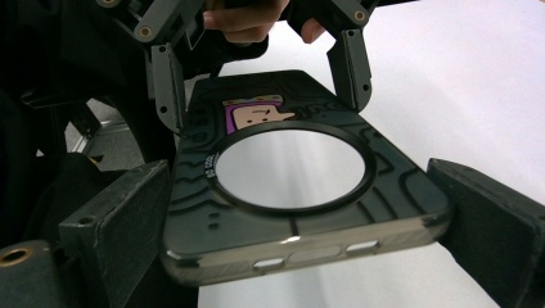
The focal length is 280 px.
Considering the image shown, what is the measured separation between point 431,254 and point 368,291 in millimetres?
51

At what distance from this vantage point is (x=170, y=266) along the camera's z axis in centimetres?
6.4

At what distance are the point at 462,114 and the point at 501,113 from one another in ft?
0.12

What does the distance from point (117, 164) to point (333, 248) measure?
1.33 meters

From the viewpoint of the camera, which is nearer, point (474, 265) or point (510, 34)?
point (474, 265)

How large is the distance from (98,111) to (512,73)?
1.75 metres

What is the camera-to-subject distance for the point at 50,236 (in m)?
0.22

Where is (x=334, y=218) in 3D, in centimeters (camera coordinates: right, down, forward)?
(1.6, 1.7, 7.1)

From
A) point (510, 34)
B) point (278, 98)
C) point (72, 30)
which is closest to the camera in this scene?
point (278, 98)

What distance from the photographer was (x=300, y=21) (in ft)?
0.51

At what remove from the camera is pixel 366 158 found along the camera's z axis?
3.74 inches

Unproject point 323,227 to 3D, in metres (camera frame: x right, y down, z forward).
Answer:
(0.013, 0.018, 0.069)

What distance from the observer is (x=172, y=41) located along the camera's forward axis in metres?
0.13

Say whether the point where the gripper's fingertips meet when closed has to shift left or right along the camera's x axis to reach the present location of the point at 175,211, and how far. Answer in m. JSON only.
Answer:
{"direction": "left", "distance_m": 0.035}

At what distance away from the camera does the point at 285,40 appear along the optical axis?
1.460 ft

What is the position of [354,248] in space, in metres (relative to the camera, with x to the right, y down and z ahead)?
(0.021, 0.024, 0.070)

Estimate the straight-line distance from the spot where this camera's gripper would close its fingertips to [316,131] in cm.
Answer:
1.8

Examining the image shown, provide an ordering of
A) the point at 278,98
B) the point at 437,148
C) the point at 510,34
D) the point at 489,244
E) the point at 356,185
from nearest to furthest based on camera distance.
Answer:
the point at 489,244 → the point at 356,185 → the point at 278,98 → the point at 437,148 → the point at 510,34

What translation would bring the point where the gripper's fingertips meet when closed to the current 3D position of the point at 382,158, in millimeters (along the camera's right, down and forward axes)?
(28, -5, -18)

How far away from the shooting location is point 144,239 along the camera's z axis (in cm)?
7.7

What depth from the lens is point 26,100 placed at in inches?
15.48

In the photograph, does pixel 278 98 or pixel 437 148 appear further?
pixel 437 148

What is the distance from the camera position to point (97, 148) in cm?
130.9

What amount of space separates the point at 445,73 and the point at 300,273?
0.958ft

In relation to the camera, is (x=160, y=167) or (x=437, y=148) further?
(x=437, y=148)

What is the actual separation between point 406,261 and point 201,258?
0.544 ft

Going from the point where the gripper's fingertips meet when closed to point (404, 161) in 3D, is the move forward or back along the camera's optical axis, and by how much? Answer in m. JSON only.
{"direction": "back", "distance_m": 0.022}
